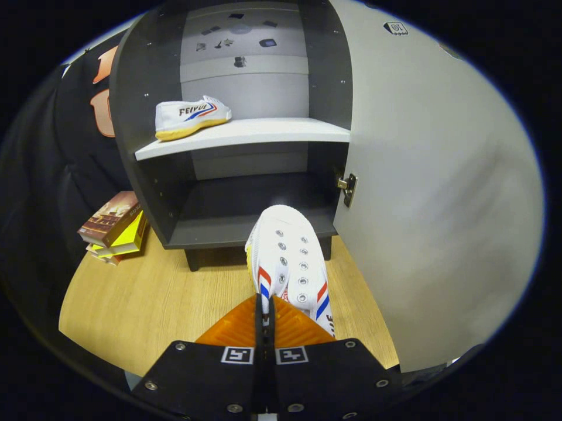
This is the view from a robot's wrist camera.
nearer item, the spot at pixel x=217, y=301 vs the metal hinge near x=348, y=187: The metal hinge near x=348, y=187.
the wooden worktop near x=143, y=304 z-depth: 304 mm.
nearer of the spot at pixel x=374, y=309 and the spot at pixel x=223, y=206: The spot at pixel x=374, y=309.
the spot at pixel x=135, y=149 depth from viewpoint: 221 mm.
